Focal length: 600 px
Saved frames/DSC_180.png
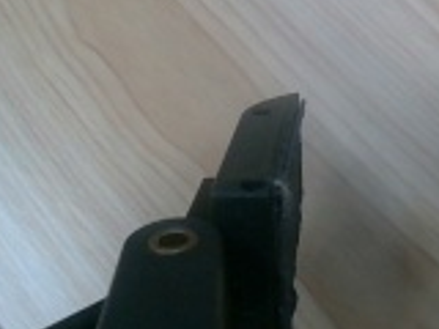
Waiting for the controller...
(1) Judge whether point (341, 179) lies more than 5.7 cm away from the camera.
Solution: yes
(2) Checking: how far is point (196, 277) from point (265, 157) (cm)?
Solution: 2.1 cm
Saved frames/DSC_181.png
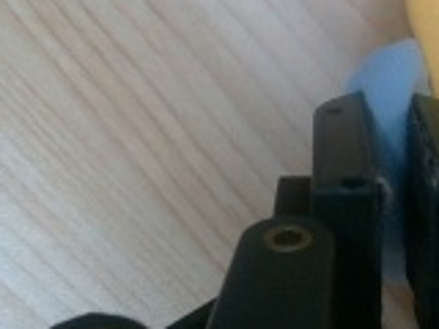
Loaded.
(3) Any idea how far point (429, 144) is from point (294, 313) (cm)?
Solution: 3.9 cm
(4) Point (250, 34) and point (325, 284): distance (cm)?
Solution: 9.0 cm
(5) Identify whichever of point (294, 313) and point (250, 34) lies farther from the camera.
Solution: point (250, 34)
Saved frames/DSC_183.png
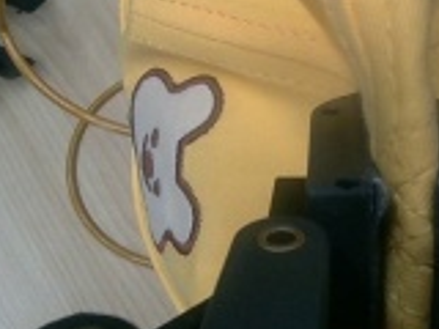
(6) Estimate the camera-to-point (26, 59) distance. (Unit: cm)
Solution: 45.2 cm
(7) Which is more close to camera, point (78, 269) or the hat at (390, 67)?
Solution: the hat at (390, 67)
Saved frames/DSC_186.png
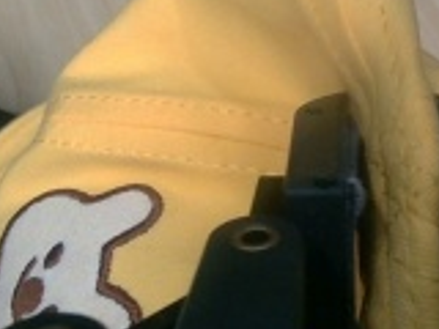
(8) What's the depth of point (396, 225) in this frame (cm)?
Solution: 8.2 cm
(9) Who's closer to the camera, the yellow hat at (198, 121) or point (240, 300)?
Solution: point (240, 300)
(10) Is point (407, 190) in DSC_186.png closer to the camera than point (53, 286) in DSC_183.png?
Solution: yes
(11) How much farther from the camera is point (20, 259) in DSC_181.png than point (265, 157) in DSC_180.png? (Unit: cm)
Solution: 5.3 cm
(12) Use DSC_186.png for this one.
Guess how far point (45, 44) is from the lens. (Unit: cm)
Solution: 42.5 cm
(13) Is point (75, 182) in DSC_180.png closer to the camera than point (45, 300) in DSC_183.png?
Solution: yes
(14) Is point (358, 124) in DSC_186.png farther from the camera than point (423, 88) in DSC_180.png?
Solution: no
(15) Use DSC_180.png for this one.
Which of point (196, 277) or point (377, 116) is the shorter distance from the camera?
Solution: point (196, 277)
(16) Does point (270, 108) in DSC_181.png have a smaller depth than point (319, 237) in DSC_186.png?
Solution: no
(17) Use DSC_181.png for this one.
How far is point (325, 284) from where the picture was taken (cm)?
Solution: 6.5 cm
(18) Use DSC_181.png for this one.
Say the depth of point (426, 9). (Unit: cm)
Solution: 12.8 cm
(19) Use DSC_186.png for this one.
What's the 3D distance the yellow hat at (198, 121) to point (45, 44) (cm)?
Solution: 32.5 cm
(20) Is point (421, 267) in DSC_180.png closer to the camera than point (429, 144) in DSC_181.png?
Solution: no
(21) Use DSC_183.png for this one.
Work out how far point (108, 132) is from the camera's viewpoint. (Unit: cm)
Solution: 44.6 cm
